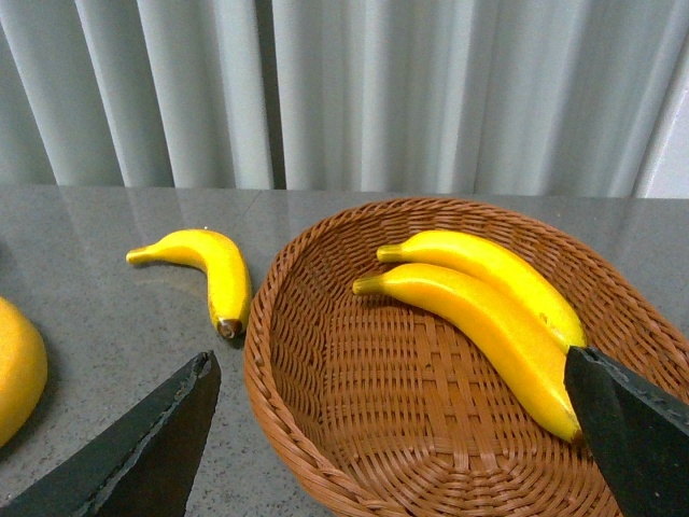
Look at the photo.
Using the brown wicker basket at (x=383, y=409) as the anchor, say whether the banana at (x=205, y=250) is right or left of it in the image.
(1) left
(2) right
Answer: 1
The brown wicker basket at (x=383, y=409) doesn't move, so does the banana at (x=205, y=250) have to travel farther from the camera or closer to the camera to get to it?
(1) closer
(2) farther
Answer: 1
Which direction in the image, down or up, should the brown wicker basket at (x=383, y=409) be moved toward the banana at (x=205, y=250)?
(1) up
(2) down
Answer: 1
